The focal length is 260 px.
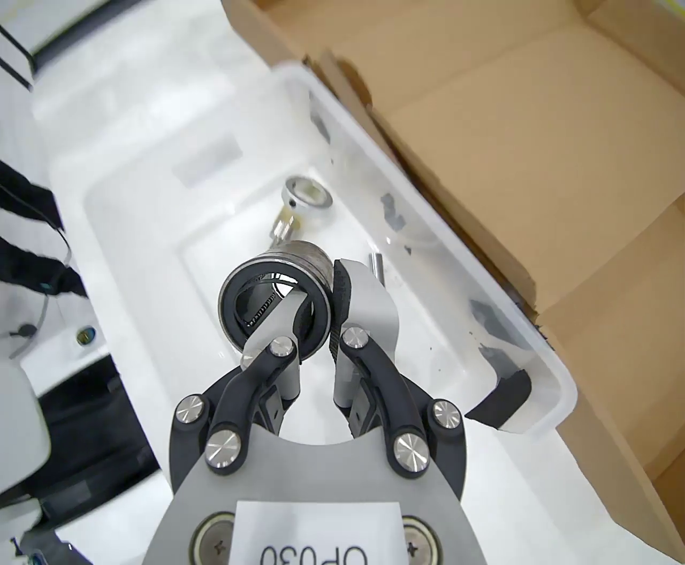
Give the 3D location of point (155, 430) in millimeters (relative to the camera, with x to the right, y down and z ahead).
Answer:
(-164, 132, 242)

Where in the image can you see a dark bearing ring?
[300,256]

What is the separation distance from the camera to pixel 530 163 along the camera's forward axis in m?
0.205

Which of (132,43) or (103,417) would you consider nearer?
(132,43)

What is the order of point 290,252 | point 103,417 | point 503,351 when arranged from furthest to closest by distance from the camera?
point 103,417
point 503,351
point 290,252

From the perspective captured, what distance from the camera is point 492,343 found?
0.608 ft

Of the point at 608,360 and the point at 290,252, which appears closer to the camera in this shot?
the point at 290,252

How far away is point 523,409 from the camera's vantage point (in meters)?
0.154

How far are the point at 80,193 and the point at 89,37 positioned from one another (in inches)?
11.16

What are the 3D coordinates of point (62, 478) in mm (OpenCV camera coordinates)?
(-465, 325, 421)

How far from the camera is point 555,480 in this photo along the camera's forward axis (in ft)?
0.695

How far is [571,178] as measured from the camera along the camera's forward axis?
0.649 feet

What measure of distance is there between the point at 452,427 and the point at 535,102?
0.999 ft

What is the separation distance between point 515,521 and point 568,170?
0.301m

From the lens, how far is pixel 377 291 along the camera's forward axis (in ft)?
0.355

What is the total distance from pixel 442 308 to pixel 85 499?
686 millimetres

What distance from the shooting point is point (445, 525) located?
2.00 inches

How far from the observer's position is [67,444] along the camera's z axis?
43.1cm
